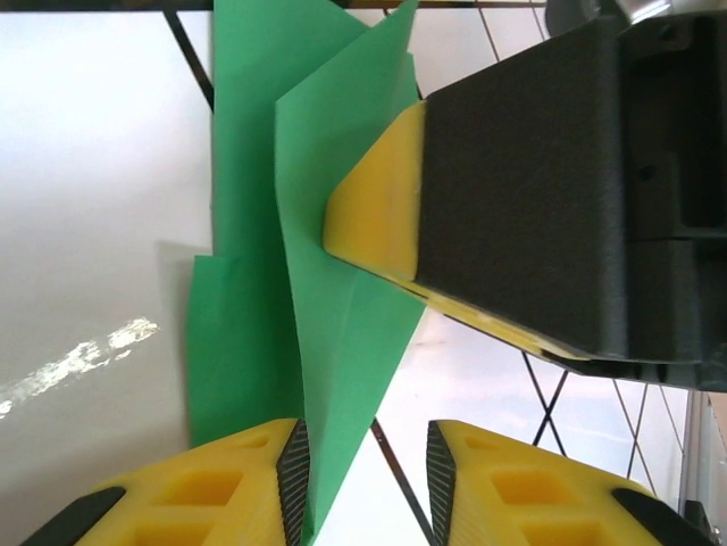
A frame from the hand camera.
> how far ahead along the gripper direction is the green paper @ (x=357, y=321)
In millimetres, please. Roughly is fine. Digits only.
47
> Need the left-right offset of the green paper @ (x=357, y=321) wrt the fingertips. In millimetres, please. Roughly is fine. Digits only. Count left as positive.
+3
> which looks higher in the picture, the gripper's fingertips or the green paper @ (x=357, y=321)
the green paper @ (x=357, y=321)
